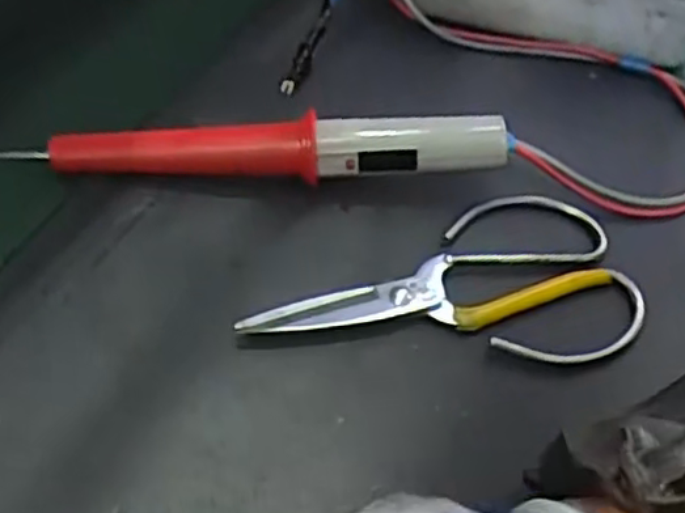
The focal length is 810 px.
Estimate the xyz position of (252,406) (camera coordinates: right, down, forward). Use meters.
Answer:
(-0.042, 0.069, 0.374)

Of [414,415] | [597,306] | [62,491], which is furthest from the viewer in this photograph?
[597,306]

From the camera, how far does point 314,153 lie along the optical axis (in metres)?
0.444

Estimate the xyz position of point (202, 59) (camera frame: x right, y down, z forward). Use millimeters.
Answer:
(-99, -140, 570)

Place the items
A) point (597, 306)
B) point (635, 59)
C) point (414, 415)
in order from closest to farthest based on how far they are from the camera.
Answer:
point (414, 415) → point (597, 306) → point (635, 59)

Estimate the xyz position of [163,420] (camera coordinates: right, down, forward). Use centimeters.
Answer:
(-8.2, 7.5, 36.7)

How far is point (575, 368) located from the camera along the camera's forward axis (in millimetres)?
402

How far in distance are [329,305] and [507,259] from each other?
0.334 ft

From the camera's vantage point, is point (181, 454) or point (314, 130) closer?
point (181, 454)

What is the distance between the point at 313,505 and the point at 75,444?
111 mm

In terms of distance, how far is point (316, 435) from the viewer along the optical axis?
0.372 m

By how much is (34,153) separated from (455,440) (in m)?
0.279

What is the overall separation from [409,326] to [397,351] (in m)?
0.015

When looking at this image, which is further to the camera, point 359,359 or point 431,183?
point 431,183

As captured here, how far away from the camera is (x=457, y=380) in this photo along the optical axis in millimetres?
396

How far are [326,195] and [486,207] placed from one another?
0.090m

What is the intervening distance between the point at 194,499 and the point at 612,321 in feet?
0.746

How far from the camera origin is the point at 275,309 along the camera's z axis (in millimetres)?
400

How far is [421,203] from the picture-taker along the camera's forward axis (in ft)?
1.501

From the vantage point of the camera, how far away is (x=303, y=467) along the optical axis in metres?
0.362

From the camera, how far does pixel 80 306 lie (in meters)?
0.403

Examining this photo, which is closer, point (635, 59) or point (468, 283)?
point (468, 283)

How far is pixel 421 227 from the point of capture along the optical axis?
454 millimetres
